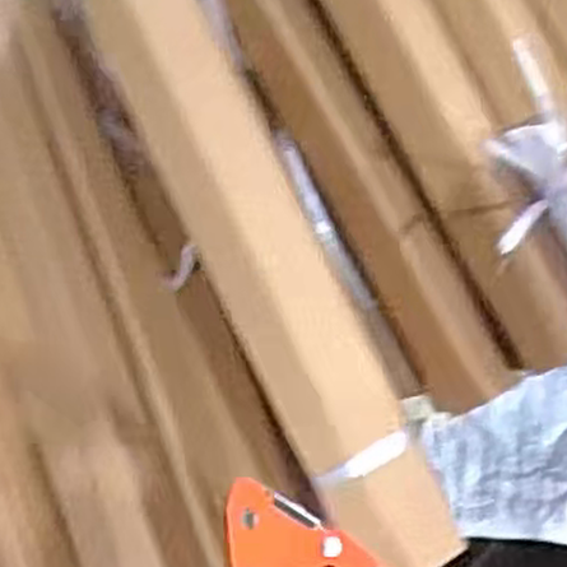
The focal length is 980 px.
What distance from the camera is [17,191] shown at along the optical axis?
2.679 ft

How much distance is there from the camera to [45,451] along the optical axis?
0.828 meters

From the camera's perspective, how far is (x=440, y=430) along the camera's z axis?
800mm

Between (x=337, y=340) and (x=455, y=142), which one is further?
(x=455, y=142)

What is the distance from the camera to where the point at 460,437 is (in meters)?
0.799

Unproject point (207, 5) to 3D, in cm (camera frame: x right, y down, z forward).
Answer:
(-5.8, -21.0, 74.9)

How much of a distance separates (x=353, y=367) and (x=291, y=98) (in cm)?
25.5

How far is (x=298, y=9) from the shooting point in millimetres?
795

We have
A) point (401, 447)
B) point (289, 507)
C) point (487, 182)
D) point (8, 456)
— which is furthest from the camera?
point (8, 456)

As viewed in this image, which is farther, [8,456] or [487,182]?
[8,456]

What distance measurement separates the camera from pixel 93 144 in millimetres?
759

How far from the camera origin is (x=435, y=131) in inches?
29.78

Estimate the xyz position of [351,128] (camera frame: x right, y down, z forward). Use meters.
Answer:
(0.053, -0.123, 0.777)

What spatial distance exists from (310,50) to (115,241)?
0.220 meters

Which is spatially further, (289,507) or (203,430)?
(203,430)

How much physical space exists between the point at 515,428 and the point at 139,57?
413 millimetres

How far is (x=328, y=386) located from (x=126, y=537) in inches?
10.53

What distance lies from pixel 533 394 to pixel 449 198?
6.93 inches

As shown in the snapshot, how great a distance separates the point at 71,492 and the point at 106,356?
124mm

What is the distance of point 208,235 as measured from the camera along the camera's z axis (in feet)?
2.144

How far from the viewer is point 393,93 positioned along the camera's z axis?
2.533 feet

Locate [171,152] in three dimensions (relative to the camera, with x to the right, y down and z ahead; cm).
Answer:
(-7.5, -8.8, 66.1)

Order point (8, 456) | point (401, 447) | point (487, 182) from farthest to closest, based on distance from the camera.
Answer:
1. point (8, 456)
2. point (487, 182)
3. point (401, 447)
